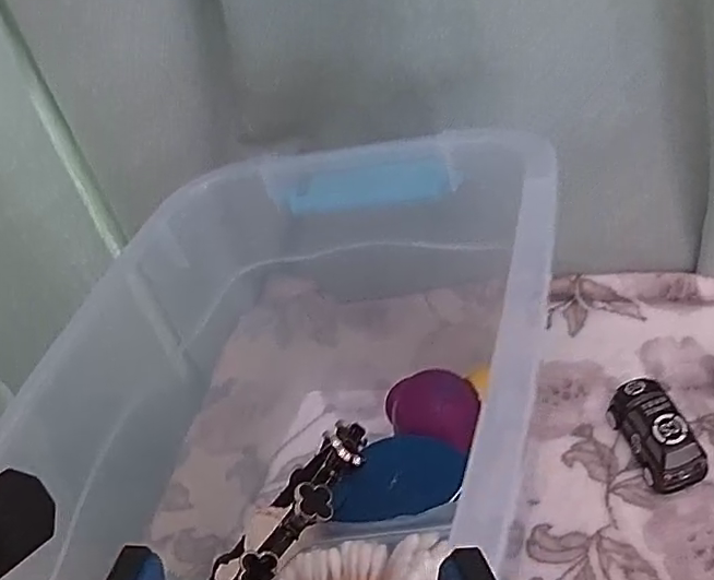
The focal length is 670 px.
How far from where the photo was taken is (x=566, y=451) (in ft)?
1.16

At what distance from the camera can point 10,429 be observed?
0.817ft

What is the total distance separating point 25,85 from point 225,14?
125 mm

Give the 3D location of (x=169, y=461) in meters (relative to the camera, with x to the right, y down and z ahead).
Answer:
(-0.113, 0.103, 0.387)

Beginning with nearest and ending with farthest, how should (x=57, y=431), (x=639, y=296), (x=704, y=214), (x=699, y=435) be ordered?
1. (x=57, y=431)
2. (x=699, y=435)
3. (x=704, y=214)
4. (x=639, y=296)

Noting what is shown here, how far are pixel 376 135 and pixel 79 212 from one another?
192 millimetres

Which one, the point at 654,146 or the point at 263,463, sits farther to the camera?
the point at 263,463

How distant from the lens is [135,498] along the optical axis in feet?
1.11

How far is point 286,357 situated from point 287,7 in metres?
0.23

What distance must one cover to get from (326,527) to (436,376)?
12.2cm

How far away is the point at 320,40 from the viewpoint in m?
0.35

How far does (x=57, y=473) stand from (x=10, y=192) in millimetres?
191

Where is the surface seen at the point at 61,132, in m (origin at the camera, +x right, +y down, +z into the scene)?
(-0.180, -0.103, 0.383)

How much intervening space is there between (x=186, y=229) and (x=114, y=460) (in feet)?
0.44

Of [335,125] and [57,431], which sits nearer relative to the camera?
[57,431]

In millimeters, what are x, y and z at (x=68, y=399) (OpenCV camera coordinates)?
(-129, 47, 278)

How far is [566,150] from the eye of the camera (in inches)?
14.59

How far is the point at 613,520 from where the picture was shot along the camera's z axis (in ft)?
1.01

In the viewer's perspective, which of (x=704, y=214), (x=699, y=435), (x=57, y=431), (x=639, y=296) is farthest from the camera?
(x=639, y=296)

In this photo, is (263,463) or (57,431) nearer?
(57,431)

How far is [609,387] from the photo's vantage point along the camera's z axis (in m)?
0.38

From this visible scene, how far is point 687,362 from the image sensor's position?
1.219 feet

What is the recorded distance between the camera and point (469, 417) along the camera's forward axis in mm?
333
